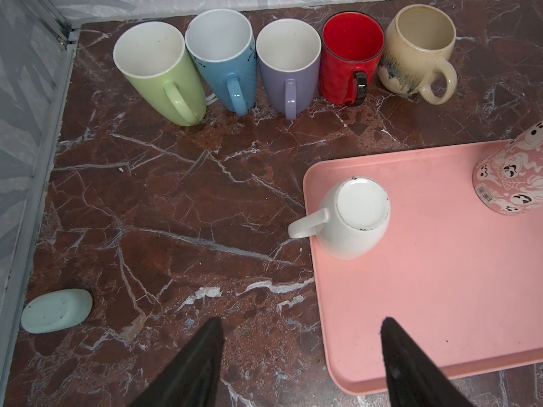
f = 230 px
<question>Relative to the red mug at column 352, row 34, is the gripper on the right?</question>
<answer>No</answer>
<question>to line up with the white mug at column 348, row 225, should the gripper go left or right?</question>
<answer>Right</answer>
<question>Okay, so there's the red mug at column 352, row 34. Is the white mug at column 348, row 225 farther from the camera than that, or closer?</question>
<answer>Closer</answer>
